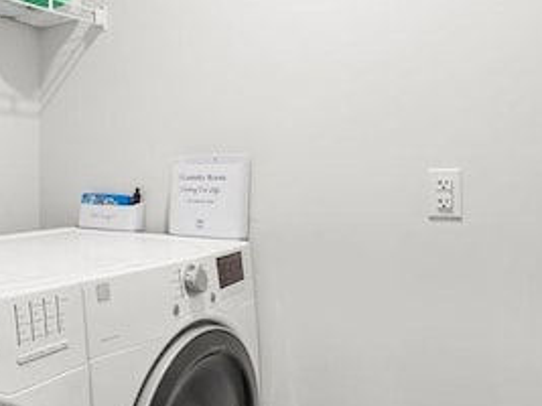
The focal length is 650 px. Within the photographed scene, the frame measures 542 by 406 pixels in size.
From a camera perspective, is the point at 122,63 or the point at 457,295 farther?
the point at 122,63

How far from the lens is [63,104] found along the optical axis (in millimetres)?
2080

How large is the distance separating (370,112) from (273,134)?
262mm

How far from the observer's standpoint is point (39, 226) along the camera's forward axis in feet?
7.08

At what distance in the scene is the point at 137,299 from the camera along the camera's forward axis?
127 cm

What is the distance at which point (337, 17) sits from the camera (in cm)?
170

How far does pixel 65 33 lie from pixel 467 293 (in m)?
1.43

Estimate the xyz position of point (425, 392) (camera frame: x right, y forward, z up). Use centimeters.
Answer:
(34, 166, -44)

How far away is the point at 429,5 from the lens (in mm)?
1605

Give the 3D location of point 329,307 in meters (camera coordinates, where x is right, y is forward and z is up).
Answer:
(0.14, 1.74, -0.26)

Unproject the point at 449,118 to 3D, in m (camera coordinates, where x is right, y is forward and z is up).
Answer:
(0.39, 1.60, 0.20)

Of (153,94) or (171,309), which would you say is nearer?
(171,309)

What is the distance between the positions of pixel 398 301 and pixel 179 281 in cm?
56

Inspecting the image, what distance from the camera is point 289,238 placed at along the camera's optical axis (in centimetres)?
178

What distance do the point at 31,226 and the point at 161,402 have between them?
3.48 ft

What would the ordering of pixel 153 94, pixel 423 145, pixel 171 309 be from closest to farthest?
pixel 171 309, pixel 423 145, pixel 153 94

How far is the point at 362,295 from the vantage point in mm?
1705

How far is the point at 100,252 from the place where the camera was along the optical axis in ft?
4.96

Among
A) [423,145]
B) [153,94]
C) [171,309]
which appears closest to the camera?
[171,309]

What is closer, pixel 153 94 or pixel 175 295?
pixel 175 295

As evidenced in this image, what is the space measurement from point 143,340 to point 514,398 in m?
0.84

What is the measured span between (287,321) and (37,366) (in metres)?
0.89

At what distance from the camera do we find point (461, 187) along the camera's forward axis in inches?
62.6
